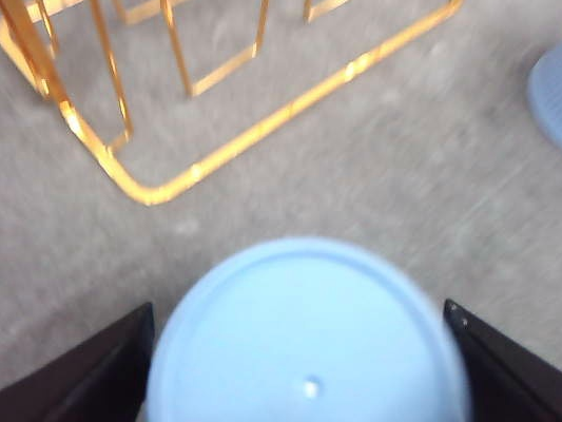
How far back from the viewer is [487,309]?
0.690 ft

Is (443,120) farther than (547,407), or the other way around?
(443,120)

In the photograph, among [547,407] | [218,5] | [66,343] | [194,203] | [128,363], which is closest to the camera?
[547,407]

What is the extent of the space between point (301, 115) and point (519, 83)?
0.425 feet

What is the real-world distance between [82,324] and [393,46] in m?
0.211

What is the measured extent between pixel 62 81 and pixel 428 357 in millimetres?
218

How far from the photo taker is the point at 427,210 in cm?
22.8

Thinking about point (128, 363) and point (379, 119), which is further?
point (379, 119)

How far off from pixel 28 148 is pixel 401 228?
17.4 cm

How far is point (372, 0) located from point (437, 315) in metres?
0.238

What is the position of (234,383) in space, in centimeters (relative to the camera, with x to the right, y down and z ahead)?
(-0.8, 3.1, 8.8)

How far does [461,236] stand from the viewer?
8.81 inches

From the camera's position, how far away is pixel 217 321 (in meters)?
0.093

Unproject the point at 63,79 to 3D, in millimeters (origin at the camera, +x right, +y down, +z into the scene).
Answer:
(-106, -64, 239)

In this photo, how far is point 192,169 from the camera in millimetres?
225

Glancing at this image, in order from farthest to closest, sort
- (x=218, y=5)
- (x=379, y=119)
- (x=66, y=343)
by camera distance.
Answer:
(x=218, y=5)
(x=379, y=119)
(x=66, y=343)

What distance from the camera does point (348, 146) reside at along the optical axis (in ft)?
0.784

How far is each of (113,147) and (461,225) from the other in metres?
0.168

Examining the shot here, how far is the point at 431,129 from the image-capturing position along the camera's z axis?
0.248m

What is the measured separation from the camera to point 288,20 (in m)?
0.269

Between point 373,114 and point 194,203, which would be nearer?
point 194,203

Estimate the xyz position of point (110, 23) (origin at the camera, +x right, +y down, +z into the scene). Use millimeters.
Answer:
(-90, -99, 256)

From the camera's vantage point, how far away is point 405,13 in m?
0.281
